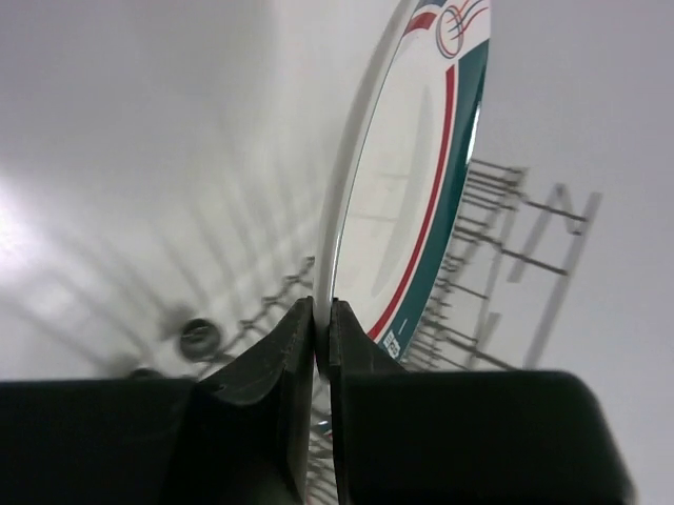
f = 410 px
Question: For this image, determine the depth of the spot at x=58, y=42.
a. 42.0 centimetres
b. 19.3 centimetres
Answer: b

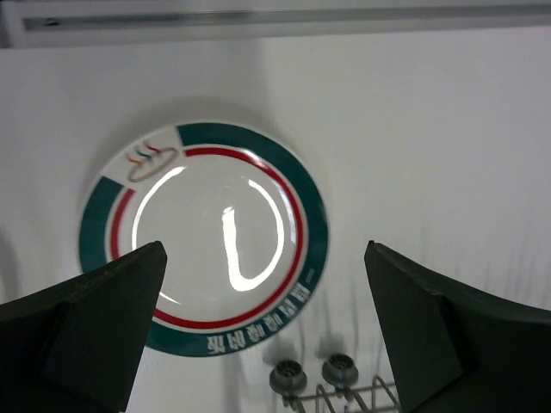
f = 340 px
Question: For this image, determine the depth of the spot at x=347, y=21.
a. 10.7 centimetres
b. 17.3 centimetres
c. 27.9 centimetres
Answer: c

